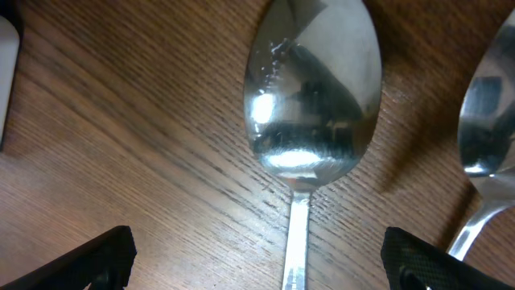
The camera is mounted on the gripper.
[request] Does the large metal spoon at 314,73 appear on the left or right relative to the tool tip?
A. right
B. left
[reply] A.
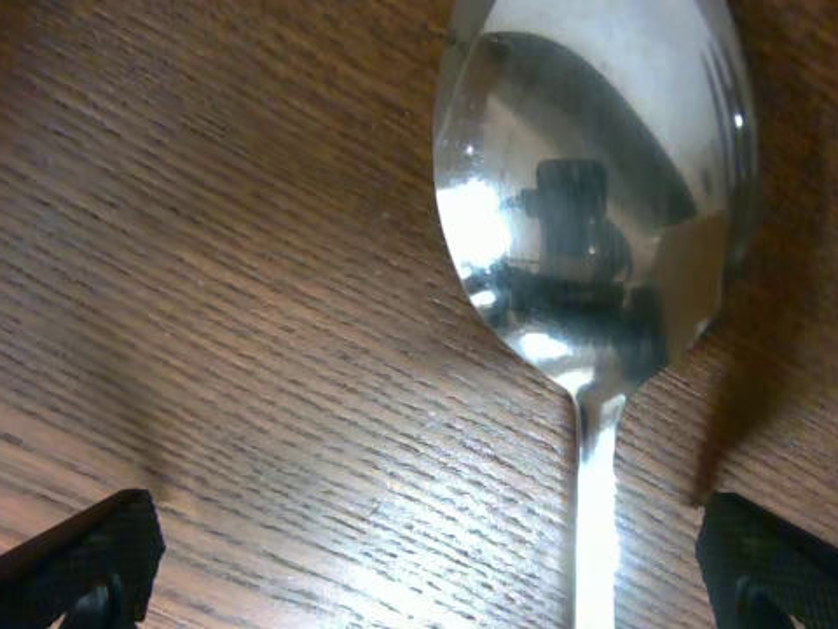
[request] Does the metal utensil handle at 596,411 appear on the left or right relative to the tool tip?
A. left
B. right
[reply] B.
